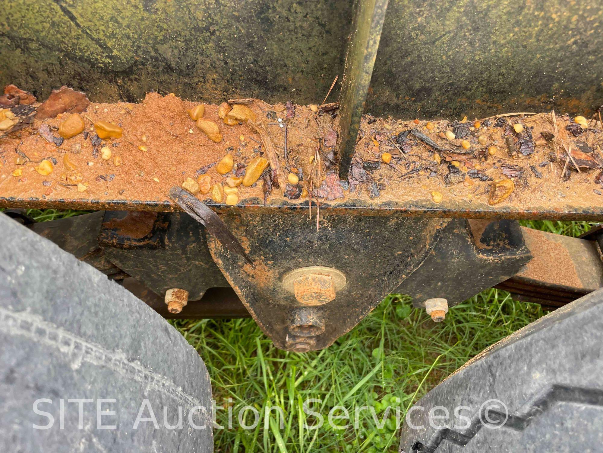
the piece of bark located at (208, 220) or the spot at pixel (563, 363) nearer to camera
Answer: spot at pixel (563, 363)
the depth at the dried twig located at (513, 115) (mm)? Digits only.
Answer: 703
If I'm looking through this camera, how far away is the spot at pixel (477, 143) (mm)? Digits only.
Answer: 690
